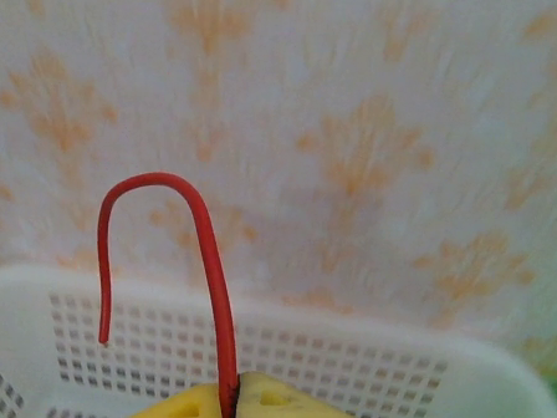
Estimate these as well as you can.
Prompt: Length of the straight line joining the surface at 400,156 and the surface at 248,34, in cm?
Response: 8.5

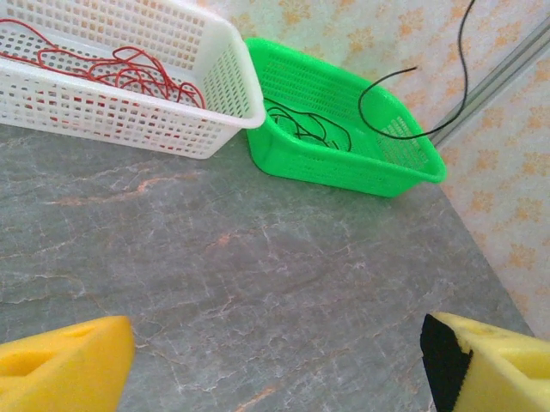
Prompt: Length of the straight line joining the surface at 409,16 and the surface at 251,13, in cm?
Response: 28.7

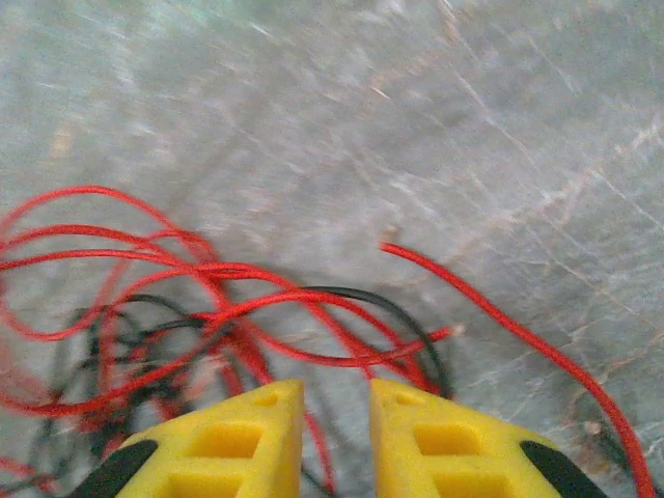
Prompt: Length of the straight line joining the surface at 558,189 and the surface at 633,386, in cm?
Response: 5.9

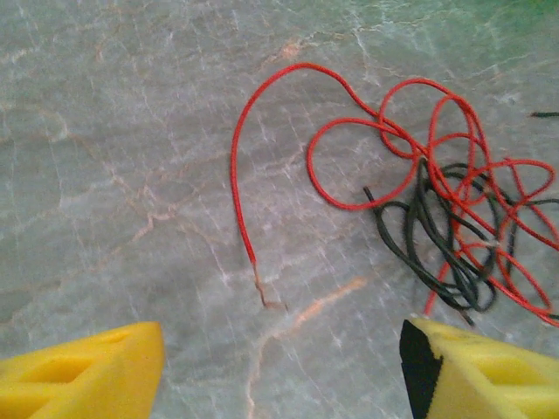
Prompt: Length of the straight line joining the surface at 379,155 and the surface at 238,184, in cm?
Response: 10.6

